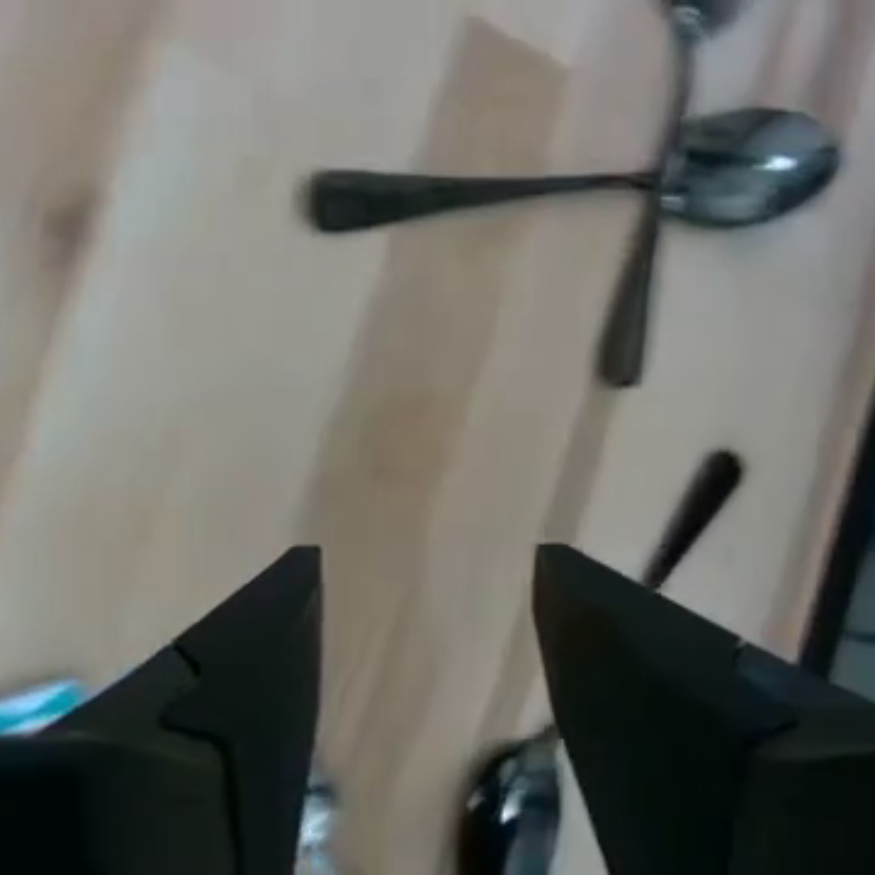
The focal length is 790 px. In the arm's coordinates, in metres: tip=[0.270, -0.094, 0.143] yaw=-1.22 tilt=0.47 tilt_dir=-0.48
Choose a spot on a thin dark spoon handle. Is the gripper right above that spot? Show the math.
Thin dark spoon handle: at (358, 202)
Where the gripper would land: (226, 490)
Error right in the picture ~ 0.043 m
Error up in the picture ~ 0.092 m
Picture right, in the arm's axes = (cos(yaw), sin(yaw)) = (cos(-1.22), sin(-1.22)) = (0.344, -0.939)
Picture up, in the arm's axes = (-sin(yaw), cos(yaw)) = (0.939, 0.344)
Move = error right * picture right + error up * picture up = 0.043 * (0.344, -0.939) + 0.092 * (0.939, 0.344) = (0.101, -0.009) m
New position = tip + move = (0.270, -0.094) + (0.101, -0.009) = (0.371, -0.103) m
Length of the move = sqrt(0.101**2 + (-0.009)**2) = 0.101 m
Lined up (within 0.02 m)? 0.101 >= 0.02, so no
